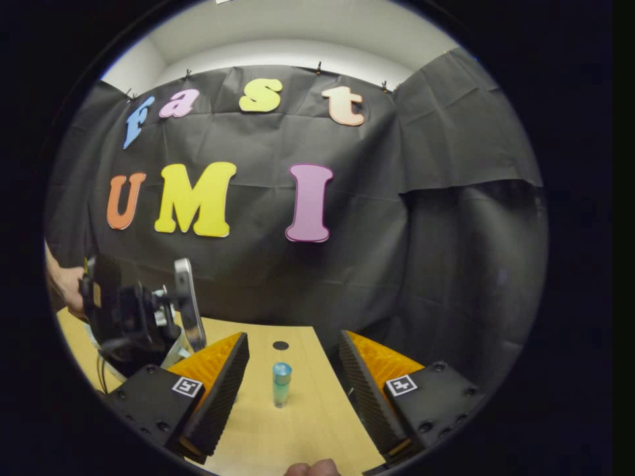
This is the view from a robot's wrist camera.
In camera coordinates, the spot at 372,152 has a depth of 0.918 m.
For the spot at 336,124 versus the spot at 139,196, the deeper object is the spot at 336,124.
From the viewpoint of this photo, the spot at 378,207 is 0.929 m away.
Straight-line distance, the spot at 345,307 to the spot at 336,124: 0.934 m.
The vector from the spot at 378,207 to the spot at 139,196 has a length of 1.041 m.
